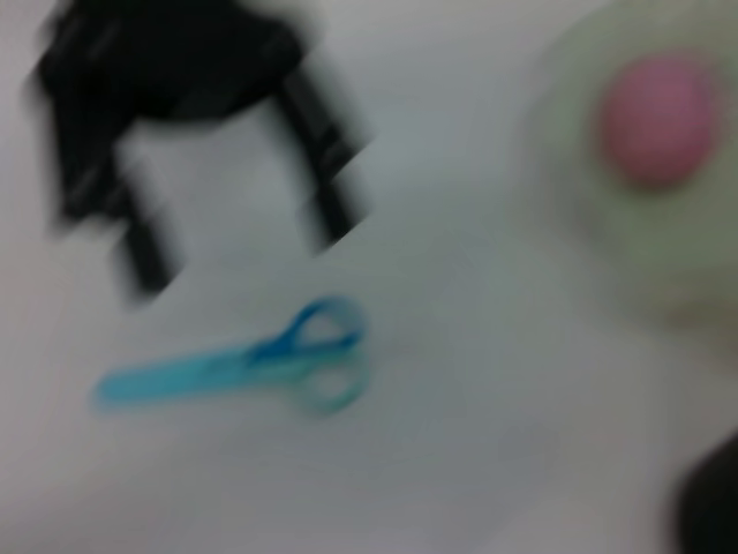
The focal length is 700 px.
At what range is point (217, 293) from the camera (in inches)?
14.08

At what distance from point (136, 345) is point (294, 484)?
104 millimetres

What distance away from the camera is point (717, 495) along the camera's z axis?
0.840ft

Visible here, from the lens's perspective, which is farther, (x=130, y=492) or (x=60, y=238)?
(x=60, y=238)

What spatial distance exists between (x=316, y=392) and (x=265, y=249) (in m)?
0.087

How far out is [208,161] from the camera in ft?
1.327

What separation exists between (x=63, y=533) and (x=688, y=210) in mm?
350

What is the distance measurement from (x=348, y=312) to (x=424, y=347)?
43 millimetres

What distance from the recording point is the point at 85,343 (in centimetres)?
34.0

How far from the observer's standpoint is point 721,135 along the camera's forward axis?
418 mm

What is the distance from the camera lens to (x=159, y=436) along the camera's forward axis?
0.317 m

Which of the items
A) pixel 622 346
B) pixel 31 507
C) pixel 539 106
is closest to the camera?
pixel 31 507

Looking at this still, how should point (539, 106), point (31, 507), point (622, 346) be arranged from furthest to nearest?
point (539, 106) > point (622, 346) > point (31, 507)

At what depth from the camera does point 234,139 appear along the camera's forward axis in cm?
41.4

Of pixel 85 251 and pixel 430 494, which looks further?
pixel 85 251

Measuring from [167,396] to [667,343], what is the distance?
0.244 metres

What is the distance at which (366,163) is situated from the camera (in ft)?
1.335

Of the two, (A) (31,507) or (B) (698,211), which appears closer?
(A) (31,507)

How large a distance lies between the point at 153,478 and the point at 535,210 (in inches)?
9.46

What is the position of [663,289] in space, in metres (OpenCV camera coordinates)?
(0.150, 0.005, 0.368)

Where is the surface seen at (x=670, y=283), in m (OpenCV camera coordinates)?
(0.154, 0.002, 0.369)

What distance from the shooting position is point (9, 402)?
1.062 ft

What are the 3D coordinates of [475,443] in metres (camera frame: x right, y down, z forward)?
(0.045, 0.076, 0.320)
